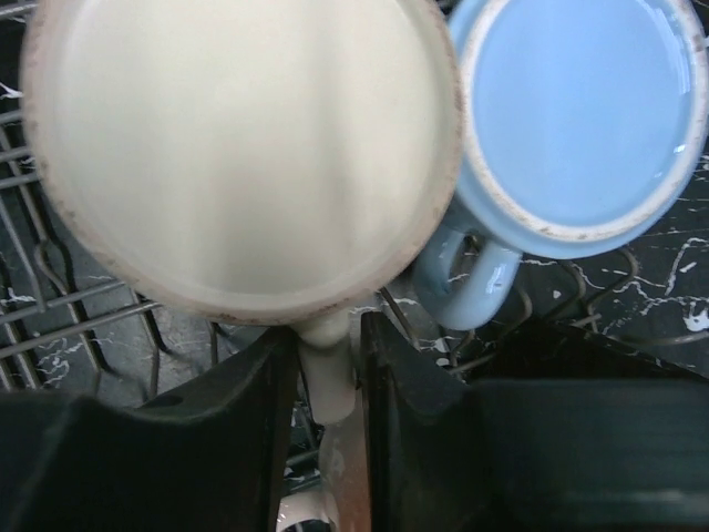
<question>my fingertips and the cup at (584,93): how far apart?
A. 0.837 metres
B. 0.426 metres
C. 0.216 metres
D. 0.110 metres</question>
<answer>D</answer>
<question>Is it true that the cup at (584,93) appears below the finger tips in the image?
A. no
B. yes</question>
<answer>A</answer>
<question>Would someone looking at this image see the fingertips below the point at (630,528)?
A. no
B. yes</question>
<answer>A</answer>
